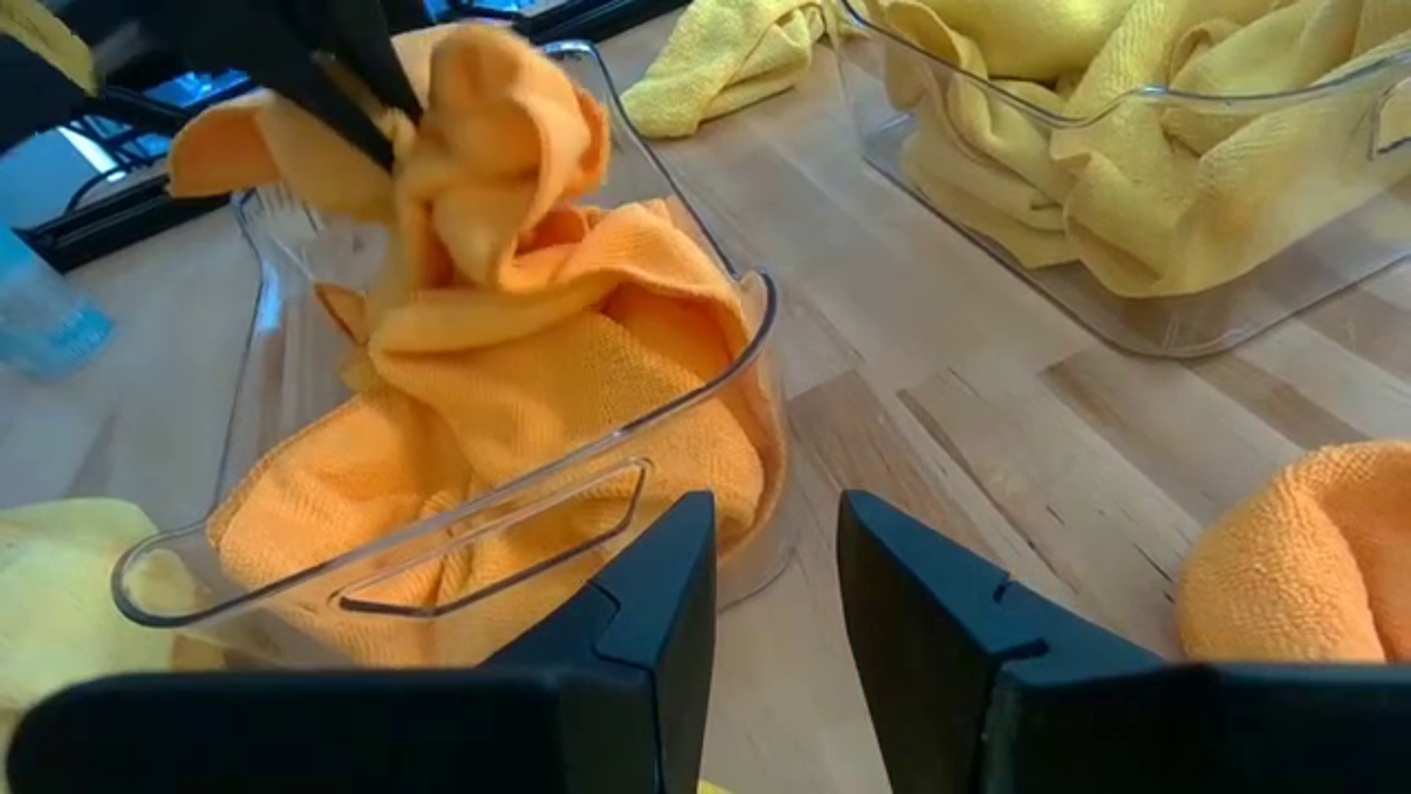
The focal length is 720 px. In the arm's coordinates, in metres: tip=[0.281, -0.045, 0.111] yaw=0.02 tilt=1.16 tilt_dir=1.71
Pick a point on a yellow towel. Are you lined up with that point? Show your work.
Yellow towel: at (737, 54)
Spot straight below the gripper: (866, 780)
Gap right in the image ≈ -0.014 m
Gap up in the image ≈ 0.417 m
Image right, in the arm's axes = (cos(yaw), sin(yaw)) = (cos(0.02), sin(0.02)) = (1.000, 0.020)
Image up, in the arm's axes = (-sin(yaw), cos(yaw)) = (-0.020, 1.000)
Move = gap right * image right + gap up * image up = -0.014 * (1.000, 0.020) + 0.417 * (-0.020, 1.000) = (-0.022, 0.417) m
Goal = tip + move = (0.281, -0.045) + (-0.022, 0.417) = (0.259, 0.372) m
Distance to move = sqrt((-0.022)^2 + 0.417^2) = 0.418 m
Lined up (within 0.02 m)? 0.418 >= 0.02, so no
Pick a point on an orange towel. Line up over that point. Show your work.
Orange towel: at (545, 316)
Spot straight below the gripper: (866, 780)
Gap right in the image ≈ -0.074 m
Gap up in the image ≈ 0.113 m
Image right, in the arm's axes = (cos(yaw), sin(yaw)) = (cos(0.02), sin(0.02)) = (1.000, 0.020)
Image up, in the arm's axes = (-sin(yaw), cos(yaw)) = (-0.020, 1.000)
Move = gap right * image right + gap up * image up = -0.074 * (1.000, 0.020) + 0.113 * (-0.020, 1.000) = (-0.076, 0.112) m
Goal = tip + move = (0.281, -0.045) + (-0.076, 0.112) = (0.205, 0.067) m
Distance to move = sqrt((-0.076)^2 + 0.112^2) = 0.135 m
Lined up to begin with (within 0.02 m)? 0.135 >= 0.02, so no
